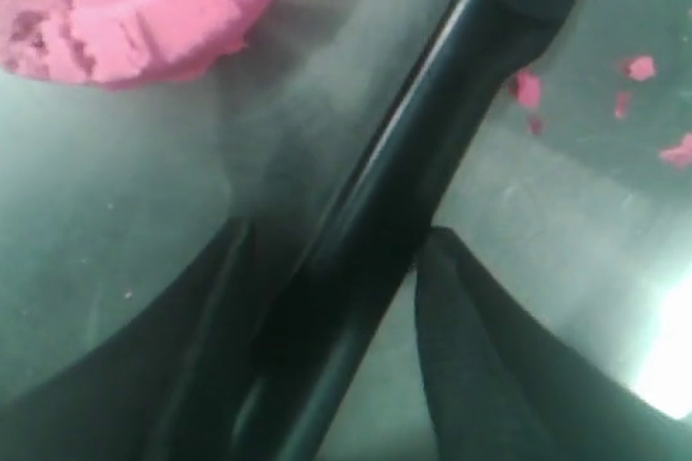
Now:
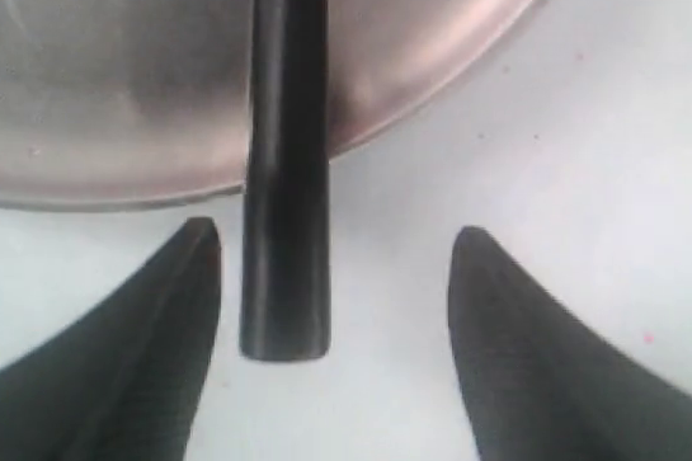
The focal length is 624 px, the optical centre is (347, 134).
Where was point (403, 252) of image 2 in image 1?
out of view
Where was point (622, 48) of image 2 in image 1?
out of view
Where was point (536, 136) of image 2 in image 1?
out of view
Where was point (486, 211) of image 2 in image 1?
out of view
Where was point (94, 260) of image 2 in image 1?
out of view
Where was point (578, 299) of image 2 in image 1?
out of view
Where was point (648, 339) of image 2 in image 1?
out of view
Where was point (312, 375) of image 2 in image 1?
out of view
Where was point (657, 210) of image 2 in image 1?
out of view
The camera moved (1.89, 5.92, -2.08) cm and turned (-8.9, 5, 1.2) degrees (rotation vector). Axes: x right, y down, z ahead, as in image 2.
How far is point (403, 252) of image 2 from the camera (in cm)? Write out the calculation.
Match in image 1: out of view, so can't triangulate
Depth by eye ≈ 19.1 cm
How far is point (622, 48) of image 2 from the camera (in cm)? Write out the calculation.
Match in image 1: out of view, so can't triangulate
Depth by eye ≈ 18.6 cm
